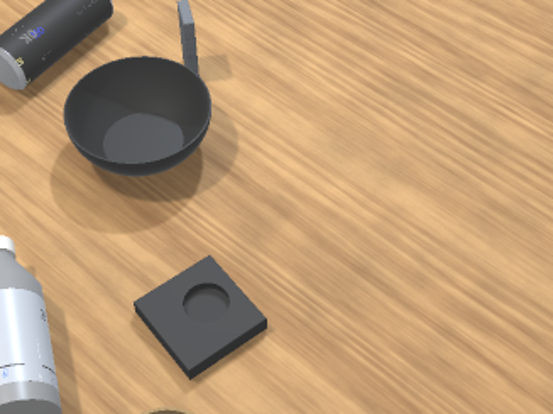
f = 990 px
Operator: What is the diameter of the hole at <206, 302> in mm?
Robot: 38 mm.
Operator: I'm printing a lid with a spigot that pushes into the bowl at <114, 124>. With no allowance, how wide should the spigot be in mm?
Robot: 129 mm.
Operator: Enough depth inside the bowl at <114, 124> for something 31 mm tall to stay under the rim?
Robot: Yes.
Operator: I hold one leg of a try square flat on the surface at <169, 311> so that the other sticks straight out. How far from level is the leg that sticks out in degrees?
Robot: 90 deg.
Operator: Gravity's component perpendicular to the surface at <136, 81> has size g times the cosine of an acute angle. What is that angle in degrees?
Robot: 59 deg.
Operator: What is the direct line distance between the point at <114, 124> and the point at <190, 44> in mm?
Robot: 104 mm.
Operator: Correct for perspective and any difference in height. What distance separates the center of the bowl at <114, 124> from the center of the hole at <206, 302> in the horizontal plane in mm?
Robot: 195 mm.
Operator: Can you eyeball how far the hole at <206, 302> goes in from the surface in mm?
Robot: 8 mm.
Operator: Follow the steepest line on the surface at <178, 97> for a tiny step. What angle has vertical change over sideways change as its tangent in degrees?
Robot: 52 deg.
